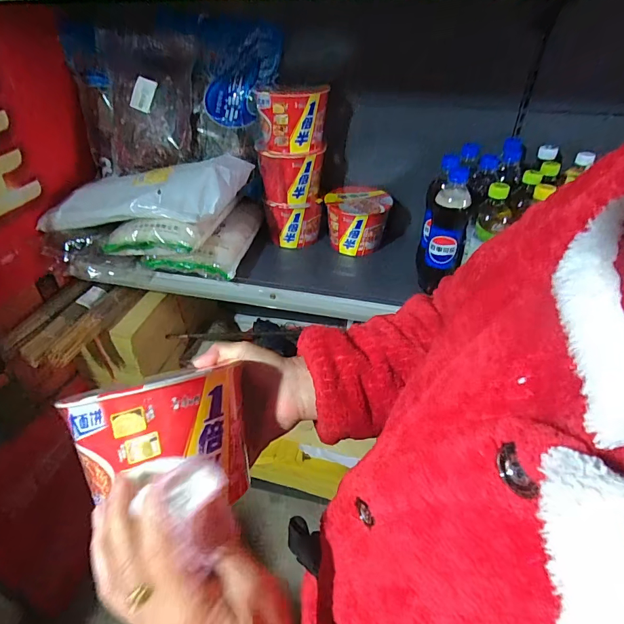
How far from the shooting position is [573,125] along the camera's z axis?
2.798ft

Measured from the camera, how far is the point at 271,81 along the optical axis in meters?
0.868

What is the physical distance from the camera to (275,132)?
30.62 inches

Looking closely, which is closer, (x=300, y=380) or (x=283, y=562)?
(x=300, y=380)

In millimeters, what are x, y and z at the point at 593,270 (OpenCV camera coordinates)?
(105, -16, 151)

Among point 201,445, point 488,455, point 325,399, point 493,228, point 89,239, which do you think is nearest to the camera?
point 488,455

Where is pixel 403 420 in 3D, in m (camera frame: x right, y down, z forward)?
(0.056, 0.067, 0.250)

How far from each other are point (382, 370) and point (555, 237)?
0.175 m

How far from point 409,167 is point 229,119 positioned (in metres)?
0.409

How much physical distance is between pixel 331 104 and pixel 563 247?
691 millimetres

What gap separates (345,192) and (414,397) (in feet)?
2.403

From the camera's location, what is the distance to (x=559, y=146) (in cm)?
86.3

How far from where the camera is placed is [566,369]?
0.177m

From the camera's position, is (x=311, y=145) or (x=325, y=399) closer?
(x=325, y=399)

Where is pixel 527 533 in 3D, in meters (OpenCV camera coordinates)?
(0.083, 0.086, 0.157)

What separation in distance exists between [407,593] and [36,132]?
3.270ft

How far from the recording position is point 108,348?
89.3 cm

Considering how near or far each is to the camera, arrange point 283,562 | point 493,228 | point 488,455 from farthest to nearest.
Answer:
point 283,562, point 493,228, point 488,455

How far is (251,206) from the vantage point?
0.924 metres

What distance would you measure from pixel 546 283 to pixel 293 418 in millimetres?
233

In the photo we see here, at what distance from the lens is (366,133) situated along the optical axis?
862 mm

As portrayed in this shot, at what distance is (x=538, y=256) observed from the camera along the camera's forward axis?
23.2cm

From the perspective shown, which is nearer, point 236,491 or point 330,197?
point 236,491
